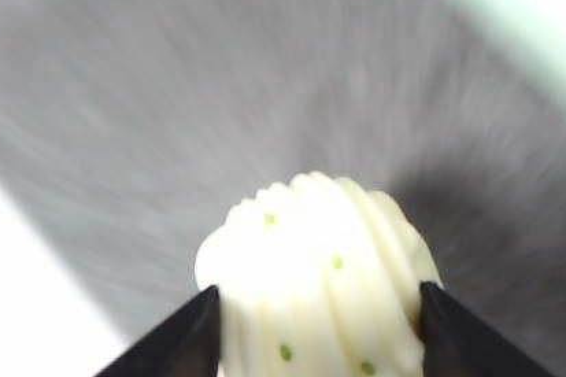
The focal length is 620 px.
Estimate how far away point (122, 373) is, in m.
0.087
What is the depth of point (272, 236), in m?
0.120
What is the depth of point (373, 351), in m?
0.109
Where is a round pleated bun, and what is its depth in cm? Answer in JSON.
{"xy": [314, 310], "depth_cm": 11.0}
